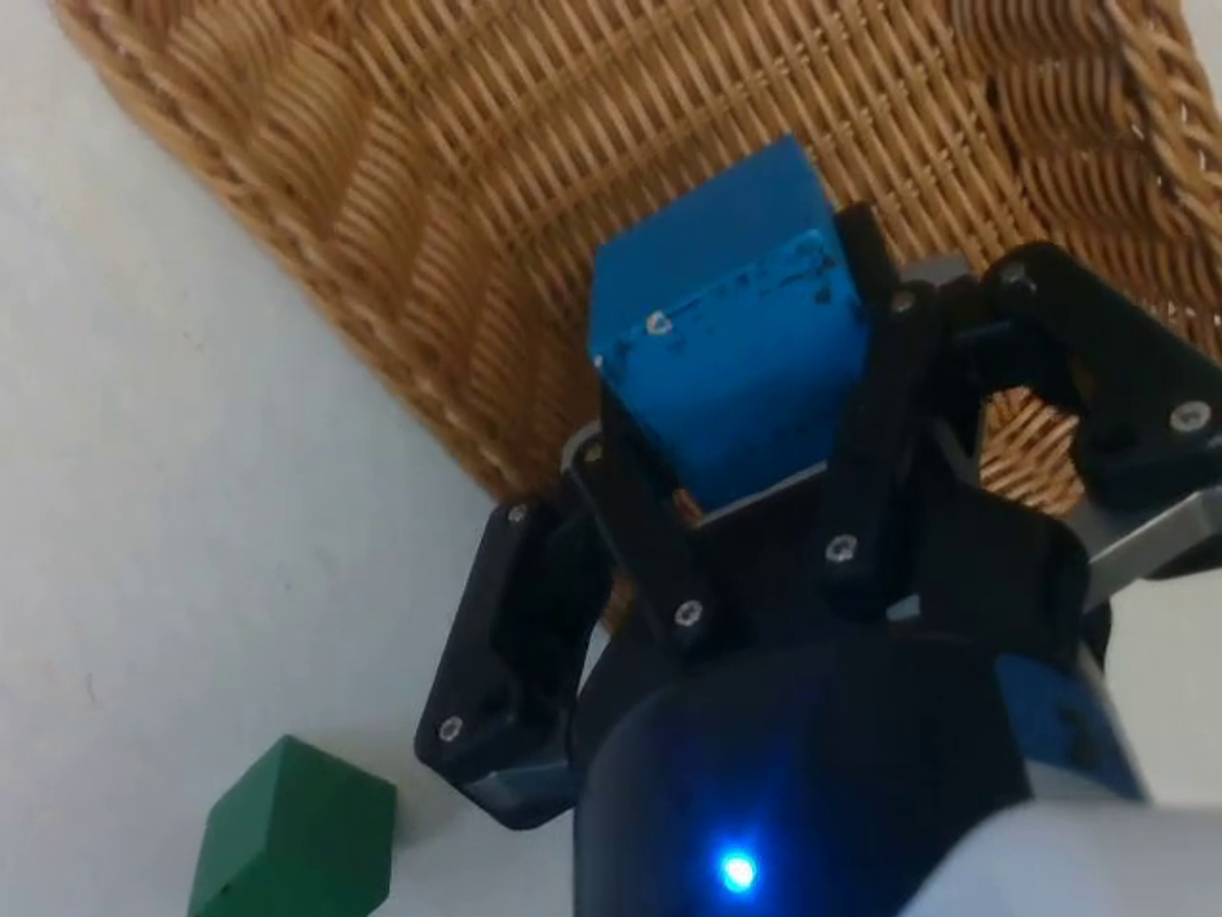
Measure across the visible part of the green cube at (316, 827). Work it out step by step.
True size: about 6.7 cm
Opposite edges: (207, 827), (394, 827)
Size in pixels = 394 - 207 = 187 px
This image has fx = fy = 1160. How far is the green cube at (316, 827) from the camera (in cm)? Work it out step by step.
Depth = focal length * true size / size in pixels = 1160 * 6.7 / 187 = 41.6 cm
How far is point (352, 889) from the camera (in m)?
0.399
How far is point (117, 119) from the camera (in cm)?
29.4
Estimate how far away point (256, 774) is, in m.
0.420
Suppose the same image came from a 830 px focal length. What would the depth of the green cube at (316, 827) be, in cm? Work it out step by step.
Depth = focal length * true size / size in pixels = 830 * 6.7 / 187 = 29.7 cm
